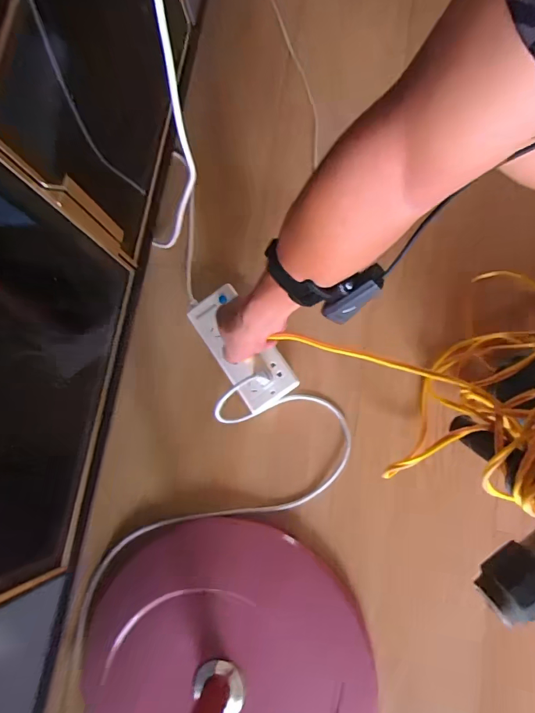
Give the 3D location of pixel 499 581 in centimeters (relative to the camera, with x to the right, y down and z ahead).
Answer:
(19.0, 18.5, 34.4)

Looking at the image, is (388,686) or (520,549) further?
(388,686)

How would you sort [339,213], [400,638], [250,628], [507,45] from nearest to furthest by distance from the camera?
[507,45] < [339,213] < [250,628] < [400,638]

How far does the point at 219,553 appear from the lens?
572 mm

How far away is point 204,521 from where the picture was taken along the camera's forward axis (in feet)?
1.95

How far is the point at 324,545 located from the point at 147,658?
0.881ft

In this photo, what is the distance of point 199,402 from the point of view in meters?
0.71

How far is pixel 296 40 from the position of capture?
859 mm

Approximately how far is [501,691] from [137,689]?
48.2 cm

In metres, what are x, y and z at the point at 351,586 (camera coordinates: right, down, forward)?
(0.111, 0.305, 0.557)

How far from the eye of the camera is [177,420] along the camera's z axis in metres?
0.70

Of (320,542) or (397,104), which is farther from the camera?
(320,542)

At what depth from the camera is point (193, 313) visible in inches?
24.87

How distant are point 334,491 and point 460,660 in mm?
294

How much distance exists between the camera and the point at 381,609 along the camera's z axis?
65.6cm

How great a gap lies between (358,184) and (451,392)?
0.36 meters

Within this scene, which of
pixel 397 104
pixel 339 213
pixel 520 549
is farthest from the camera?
pixel 520 549

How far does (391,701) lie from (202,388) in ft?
1.68

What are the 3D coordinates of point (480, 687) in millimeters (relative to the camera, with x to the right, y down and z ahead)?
(288, 447, 568)

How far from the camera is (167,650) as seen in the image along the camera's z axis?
539 mm

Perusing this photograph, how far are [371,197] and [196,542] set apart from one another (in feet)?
1.64

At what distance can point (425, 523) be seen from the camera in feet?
1.91
